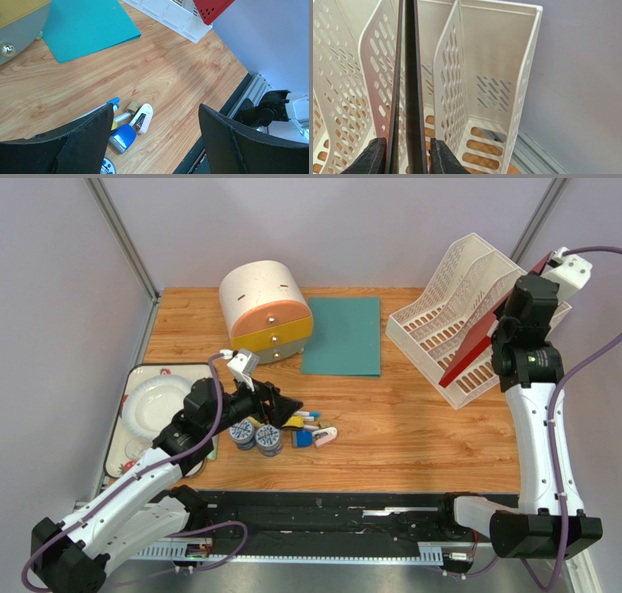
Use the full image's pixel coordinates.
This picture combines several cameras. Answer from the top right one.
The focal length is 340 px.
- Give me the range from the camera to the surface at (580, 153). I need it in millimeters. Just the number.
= 490
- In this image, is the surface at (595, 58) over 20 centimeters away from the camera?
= Yep
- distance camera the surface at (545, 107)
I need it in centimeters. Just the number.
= 49.6
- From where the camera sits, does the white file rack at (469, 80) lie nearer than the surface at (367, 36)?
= Nope
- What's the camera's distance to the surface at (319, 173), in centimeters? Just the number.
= 52.7
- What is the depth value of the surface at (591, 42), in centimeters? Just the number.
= 36.1
